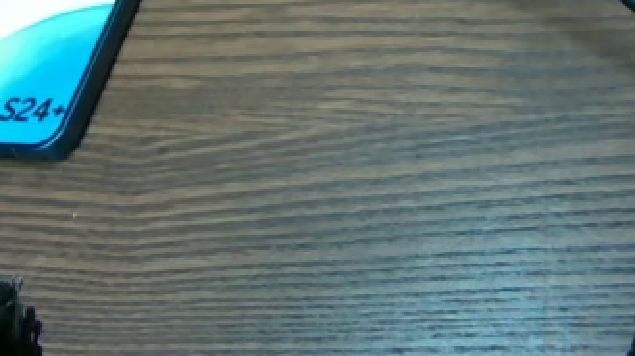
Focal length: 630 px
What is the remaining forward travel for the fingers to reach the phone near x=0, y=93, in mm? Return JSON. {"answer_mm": 114}
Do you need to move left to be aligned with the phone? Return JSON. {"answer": true}
